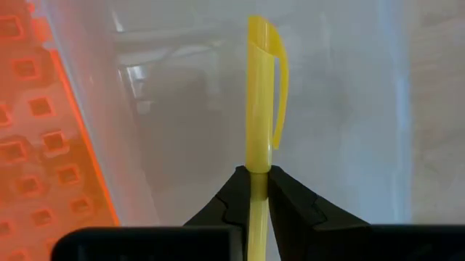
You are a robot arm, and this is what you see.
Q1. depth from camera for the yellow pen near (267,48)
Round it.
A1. The camera is 10 cm from the yellow pen near (267,48).

